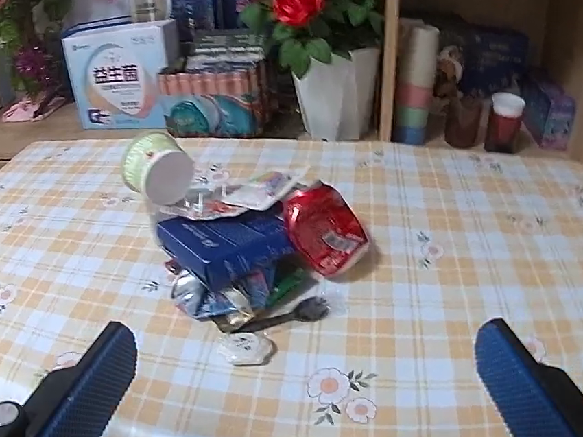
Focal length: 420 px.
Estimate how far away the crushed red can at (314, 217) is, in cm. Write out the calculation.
Real size ≈ 10.1 cm
Opposite edges: (295, 190), (350, 267)
Size in the image = √((350 - 295)² + (267 - 190)²) = 95 px
Distance = focal length × real size / size in the image = 420 × 10.1 / 95 = 44.7 cm
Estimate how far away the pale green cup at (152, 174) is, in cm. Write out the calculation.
Real size ≈ 7.5 cm
Opposite edges: (137, 193), (178, 144)
Size in the image = √((178 - 137)² + (193 - 144)²) = 64 px
Distance = focal length × real size / size in the image = 420 × 7.5 / 64 = 49.2 cm
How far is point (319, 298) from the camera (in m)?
0.448
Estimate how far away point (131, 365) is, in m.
0.102
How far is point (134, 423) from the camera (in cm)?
32.4
